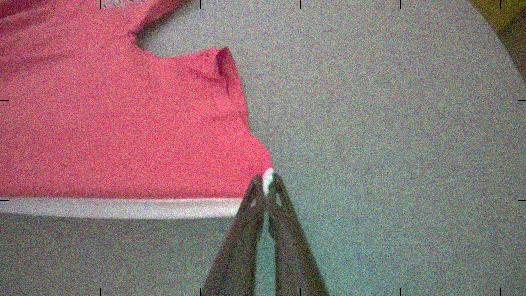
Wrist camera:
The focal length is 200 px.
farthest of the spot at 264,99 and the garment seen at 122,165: The spot at 264,99
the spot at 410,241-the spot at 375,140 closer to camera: The spot at 410,241
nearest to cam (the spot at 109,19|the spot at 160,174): The spot at 160,174
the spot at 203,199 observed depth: 14.9 centimeters
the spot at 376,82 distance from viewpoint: 19.8 centimeters
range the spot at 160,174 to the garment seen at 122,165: 3.3 centimeters
